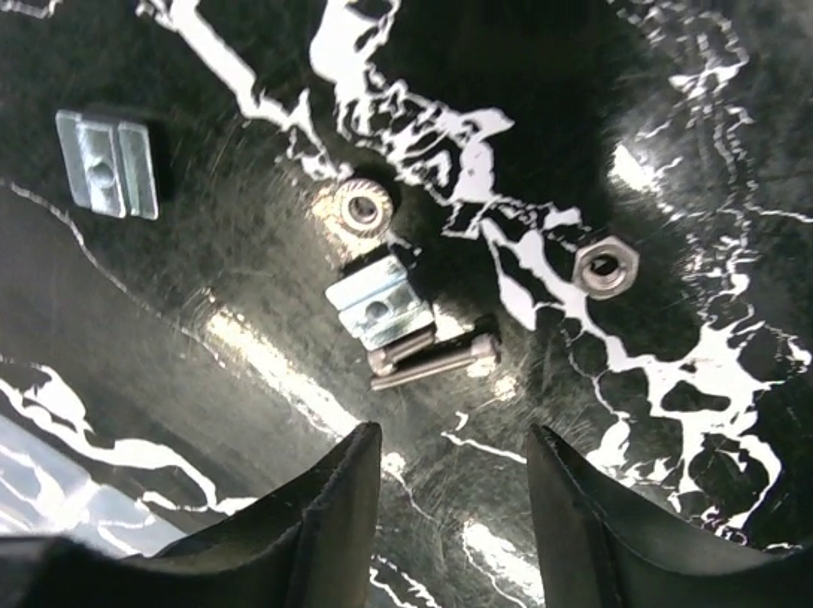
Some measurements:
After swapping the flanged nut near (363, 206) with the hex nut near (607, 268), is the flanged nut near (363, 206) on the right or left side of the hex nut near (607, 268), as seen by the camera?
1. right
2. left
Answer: 1. right
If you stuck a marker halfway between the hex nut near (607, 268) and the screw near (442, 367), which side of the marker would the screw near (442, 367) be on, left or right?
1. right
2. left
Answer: 2. left
